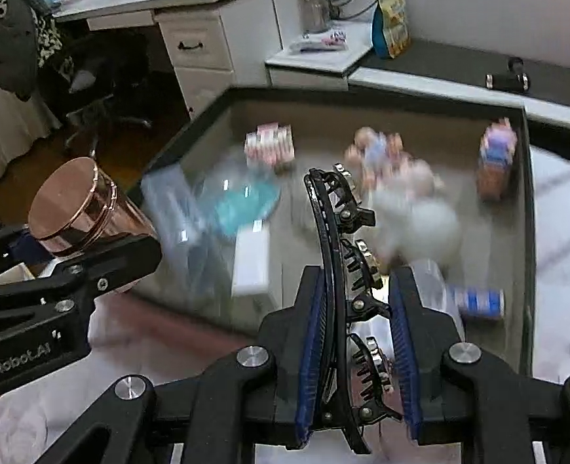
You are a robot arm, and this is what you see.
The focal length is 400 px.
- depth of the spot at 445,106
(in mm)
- Approximately 300mm.
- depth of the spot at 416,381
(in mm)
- Approximately 75mm.
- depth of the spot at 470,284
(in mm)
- Approximately 237mm.
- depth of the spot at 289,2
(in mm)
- Approximately 1226mm.
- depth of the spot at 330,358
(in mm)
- Approximately 106mm.
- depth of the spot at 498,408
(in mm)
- Approximately 61mm.
